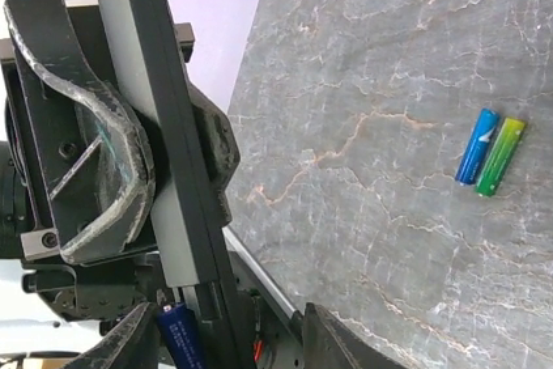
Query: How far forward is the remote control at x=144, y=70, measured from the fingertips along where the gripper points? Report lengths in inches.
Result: Looks like 1.1 inches.
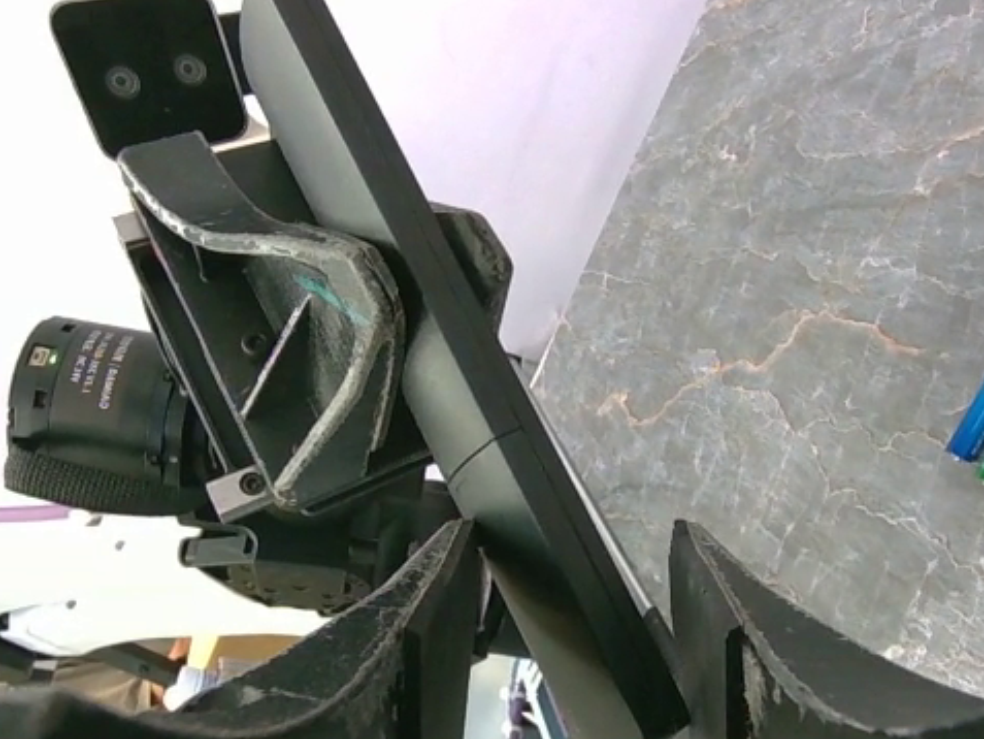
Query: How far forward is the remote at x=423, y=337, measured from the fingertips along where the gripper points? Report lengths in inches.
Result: Looks like 0.8 inches.
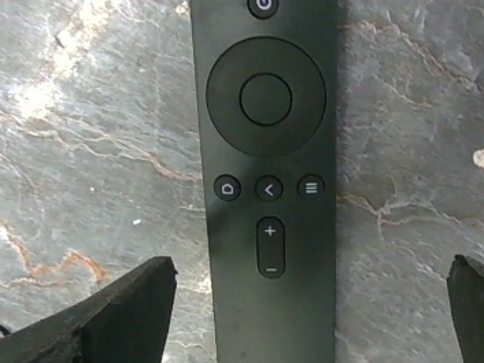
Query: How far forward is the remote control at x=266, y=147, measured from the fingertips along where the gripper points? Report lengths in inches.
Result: Looks like 1.0 inches.
